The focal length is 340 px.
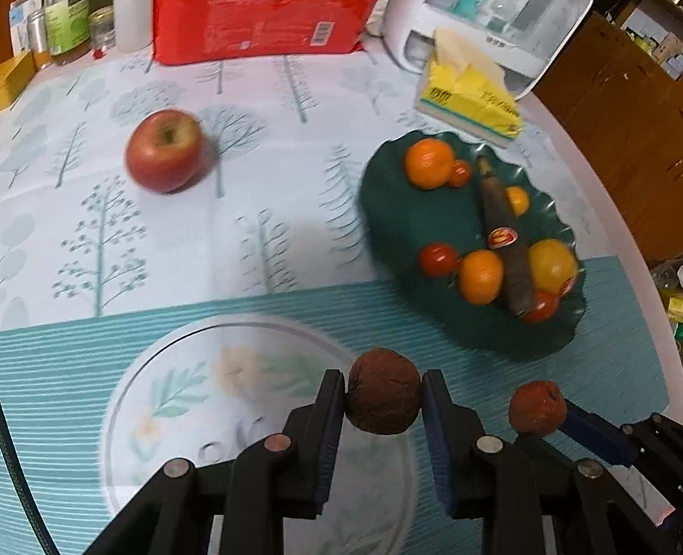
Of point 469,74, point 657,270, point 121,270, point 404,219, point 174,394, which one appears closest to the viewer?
point 174,394

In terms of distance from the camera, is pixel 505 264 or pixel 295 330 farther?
pixel 505 264

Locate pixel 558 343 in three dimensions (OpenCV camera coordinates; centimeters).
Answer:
(17.6, 5.3, 23.2)

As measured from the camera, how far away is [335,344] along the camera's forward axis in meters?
0.219

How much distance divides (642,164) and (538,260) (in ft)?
5.598

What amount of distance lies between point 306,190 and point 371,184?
55 mm

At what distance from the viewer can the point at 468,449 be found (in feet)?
0.236

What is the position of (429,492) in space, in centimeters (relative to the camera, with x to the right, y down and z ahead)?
(5.4, 14.0, 18.3)

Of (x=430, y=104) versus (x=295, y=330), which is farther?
(x=430, y=104)

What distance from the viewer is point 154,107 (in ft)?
0.935

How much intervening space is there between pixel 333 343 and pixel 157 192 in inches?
7.27

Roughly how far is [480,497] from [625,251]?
0.517 m

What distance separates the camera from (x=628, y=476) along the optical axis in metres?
0.208

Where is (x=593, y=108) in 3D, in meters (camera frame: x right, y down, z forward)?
(1.378, -0.993, 1.330)

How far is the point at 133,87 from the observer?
296 millimetres

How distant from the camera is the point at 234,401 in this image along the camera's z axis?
187 millimetres

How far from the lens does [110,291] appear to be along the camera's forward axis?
7.73 inches

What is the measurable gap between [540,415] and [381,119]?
32.9 centimetres

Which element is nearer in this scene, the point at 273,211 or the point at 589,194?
the point at 273,211

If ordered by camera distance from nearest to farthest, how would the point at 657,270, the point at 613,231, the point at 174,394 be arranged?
the point at 174,394, the point at 613,231, the point at 657,270

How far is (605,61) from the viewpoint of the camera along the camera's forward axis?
3.766 feet

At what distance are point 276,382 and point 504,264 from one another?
18.6cm

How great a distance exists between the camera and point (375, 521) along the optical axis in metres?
0.168
